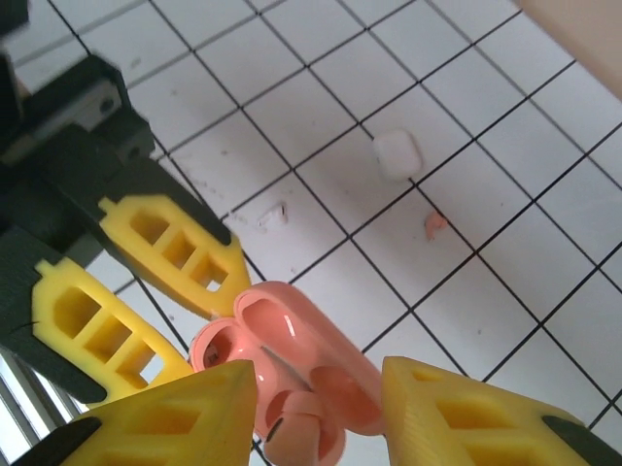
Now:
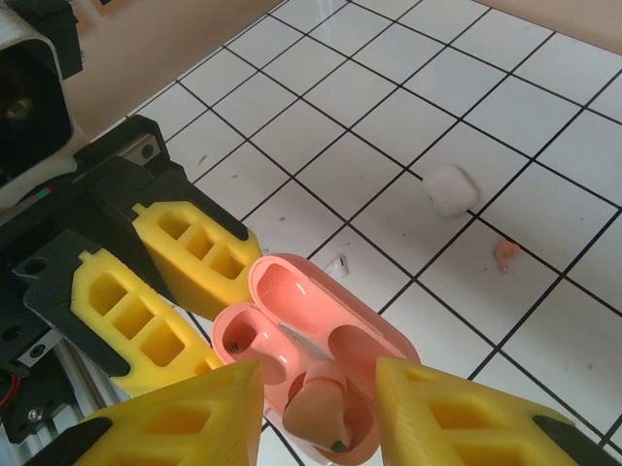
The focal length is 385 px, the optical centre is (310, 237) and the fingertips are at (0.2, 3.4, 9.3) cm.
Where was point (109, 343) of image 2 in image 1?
[81, 368]
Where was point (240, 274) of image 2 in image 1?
[222, 284]
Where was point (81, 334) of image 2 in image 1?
[47, 360]
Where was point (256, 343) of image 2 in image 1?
[234, 356]
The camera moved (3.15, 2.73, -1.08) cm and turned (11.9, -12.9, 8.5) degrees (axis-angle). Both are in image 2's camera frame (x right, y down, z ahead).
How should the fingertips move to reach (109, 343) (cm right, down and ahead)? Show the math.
Match in image 1: (81, 368)
Lens distortion: small
Without the rotation = (81, 368) rotated by (-11.9, 12.9, -8.5) degrees = (196, 474)
Disparity in y = 474 − 343 = 131 px
Pixels from centre = 474 − 237 = 237 px
Depth = (focal length × move down − pixels from centre × move ahead) / disparity = (385 × 2.73 − 237 × (-1.08)) / 131 = (1051.05 − (-255.96)) / 131 = 1307.01 / 131 = 10.0 cm
Right of the camera = (x − centre x) × depth / focal length = (109 − 310) × 10.0 / 385 = -5.2 cm
Down from the camera = (y − centre y) × depth / focal length = (343 − 237) × 10.0 / 385 = 2.8 cm
From the fingertips = (right, down, depth) − fingertips = (-5.2, 2.8, 10.0) − (0.2, 3.4, 9.3) = (-5.4, -0.6, 0.7) cm
Would the fingertips close on that exact spot? no
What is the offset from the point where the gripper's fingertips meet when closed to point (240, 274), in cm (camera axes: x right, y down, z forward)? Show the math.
Match in image 1: (222, 284)
Lens distortion: small
Without the rotation = (222, 284) rotated by (-11.9, 12.9, -8.5) degrees = (322, 373)
Disparity in y = 373 − 274 = 99 px
Pixels from centre = 373 − 237 = 136 px
Depth = (focal length × move down − pixels from centre × move ahead) / disparity = (385 × 2.73 − 136 × (-1.08)) / 99 = (1051.05 − (-146.88)) / 99 = 1197.93 / 99 = 12.1 cm
Right of the camera = (x − centre x) × depth / focal length = (240 − 310) × 12.1 / 385 = -2.2 cm
Down from the camera = (y − centre y) × depth / focal length = (274 − 237) × 12.1 / 385 = 1.2 cm
From the fingertips = (right, down, depth) − fingertips = (-2.2, 1.2, 12.1) − (0.2, 3.4, 9.3) = (-2.4, -2.2, 2.8) cm
Would the fingertips close on that exact spot? no
